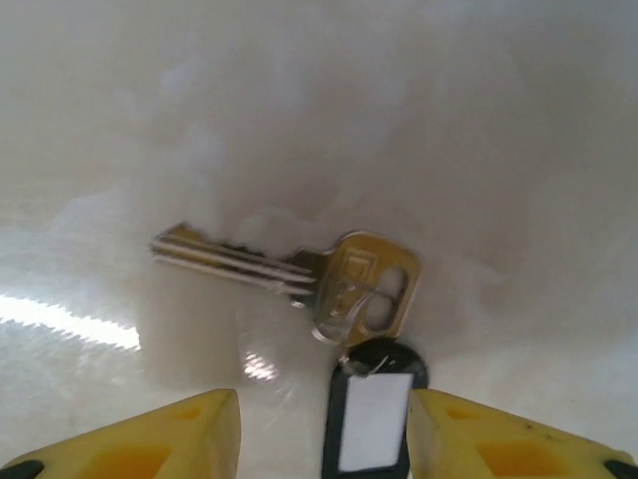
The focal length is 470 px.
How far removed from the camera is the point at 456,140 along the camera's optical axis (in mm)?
88

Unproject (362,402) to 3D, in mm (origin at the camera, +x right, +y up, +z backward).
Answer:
(10, -38, -108)

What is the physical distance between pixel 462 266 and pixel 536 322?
0.98 inches

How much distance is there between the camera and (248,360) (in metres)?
0.101

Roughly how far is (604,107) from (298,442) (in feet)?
0.321

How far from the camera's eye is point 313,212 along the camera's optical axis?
90mm

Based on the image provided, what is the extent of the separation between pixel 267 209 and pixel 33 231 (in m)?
0.043

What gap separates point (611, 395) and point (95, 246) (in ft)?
0.416

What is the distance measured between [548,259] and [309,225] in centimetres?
5.3

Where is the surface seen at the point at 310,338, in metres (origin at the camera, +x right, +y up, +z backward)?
(-0.002, -0.021, -0.100)

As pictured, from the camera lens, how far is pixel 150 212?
0.086m

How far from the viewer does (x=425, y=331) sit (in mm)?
104

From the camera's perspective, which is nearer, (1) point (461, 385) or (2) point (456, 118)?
(2) point (456, 118)

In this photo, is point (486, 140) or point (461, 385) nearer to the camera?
point (486, 140)

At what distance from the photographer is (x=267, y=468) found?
0.112m

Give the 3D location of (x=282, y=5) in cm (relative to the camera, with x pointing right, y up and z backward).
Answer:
(-0.6, 3.9, -7.6)

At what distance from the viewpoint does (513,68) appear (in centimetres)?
8.5

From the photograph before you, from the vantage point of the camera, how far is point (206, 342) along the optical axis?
0.320 ft

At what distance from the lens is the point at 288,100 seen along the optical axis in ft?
0.269

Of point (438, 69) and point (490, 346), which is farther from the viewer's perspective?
point (490, 346)

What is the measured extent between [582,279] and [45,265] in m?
0.112
